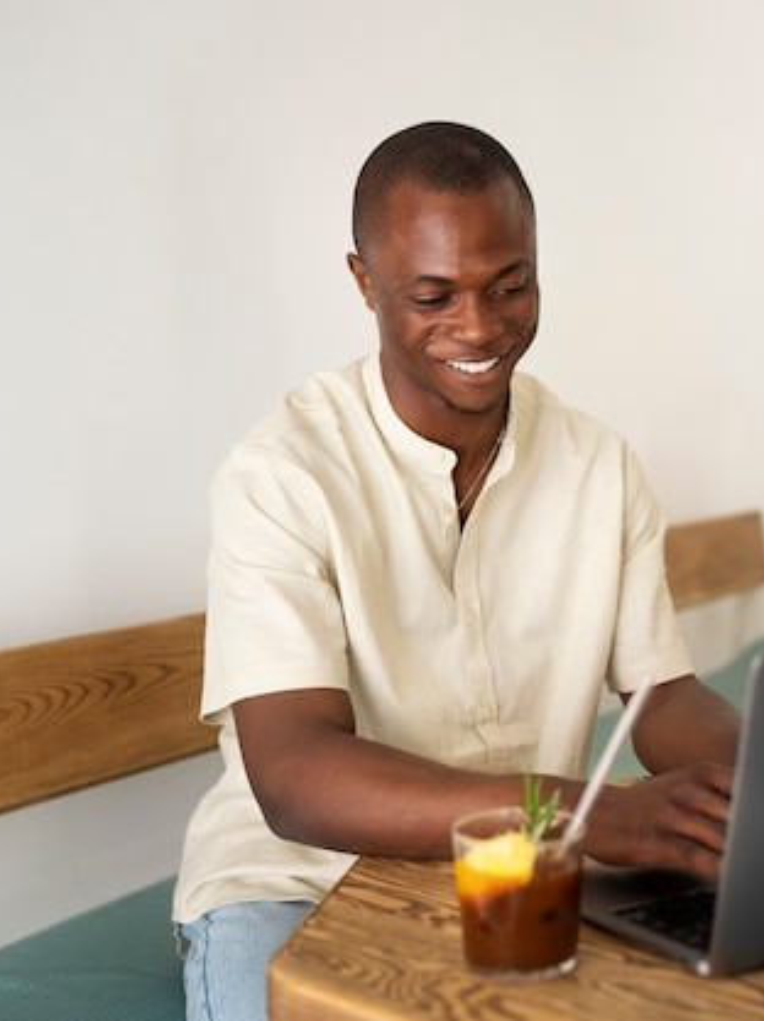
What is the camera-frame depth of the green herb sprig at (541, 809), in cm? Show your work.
Opposite edges: (538, 778), (536, 843)
Real size across the line of sight ≈ 4.4 cm
Apparent size = √((538 − 536)² + (843 − 778)²) = 65 px
Focal length ≈ 1500 px
Depth = focal length × real size / apparent size = 1500 × 4.4 / 65 = 101.5 cm
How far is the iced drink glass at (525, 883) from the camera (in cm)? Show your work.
Opposite edges: (516, 807), (516, 979)
Real size across the line of sight ≈ 11.2 cm
Apparent size = 979 − 807 = 172 px
Depth = focal length × real size / apparent size = 1500 × 11.2 / 172 = 97.7 cm
